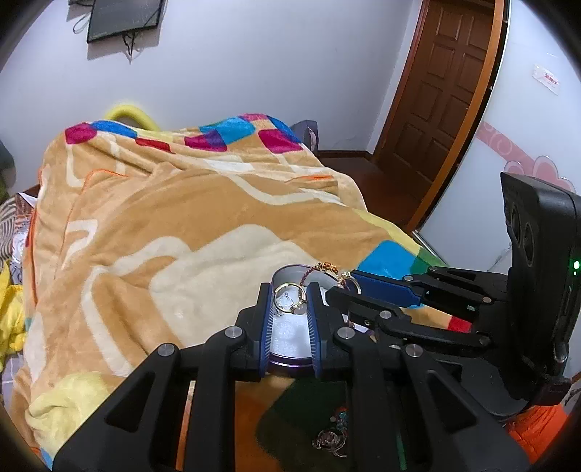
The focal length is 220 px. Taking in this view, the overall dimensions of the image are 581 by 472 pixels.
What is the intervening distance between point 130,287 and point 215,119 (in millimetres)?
1275

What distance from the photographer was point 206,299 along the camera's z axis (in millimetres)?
190

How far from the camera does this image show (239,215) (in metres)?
0.261

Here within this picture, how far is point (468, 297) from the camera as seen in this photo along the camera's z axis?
105 mm

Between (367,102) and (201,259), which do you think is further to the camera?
(367,102)

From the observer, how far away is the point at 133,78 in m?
0.713

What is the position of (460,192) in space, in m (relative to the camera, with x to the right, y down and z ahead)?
(0.852, -0.211, 0.871)

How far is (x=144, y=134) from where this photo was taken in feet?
1.579

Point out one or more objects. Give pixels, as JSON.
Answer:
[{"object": "smaller ring", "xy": [288, 299]}]

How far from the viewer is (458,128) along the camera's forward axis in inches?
45.79

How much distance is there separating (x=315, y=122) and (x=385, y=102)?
962 millimetres

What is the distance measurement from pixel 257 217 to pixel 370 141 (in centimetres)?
211.1

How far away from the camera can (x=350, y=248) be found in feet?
0.890

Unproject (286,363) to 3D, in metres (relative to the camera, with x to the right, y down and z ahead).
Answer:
(-0.003, 0.088, 0.134)

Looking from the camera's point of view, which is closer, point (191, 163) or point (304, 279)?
point (304, 279)

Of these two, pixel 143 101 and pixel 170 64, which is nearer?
pixel 170 64

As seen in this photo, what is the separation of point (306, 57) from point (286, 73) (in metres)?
0.186

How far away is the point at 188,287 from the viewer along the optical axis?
0.194 metres
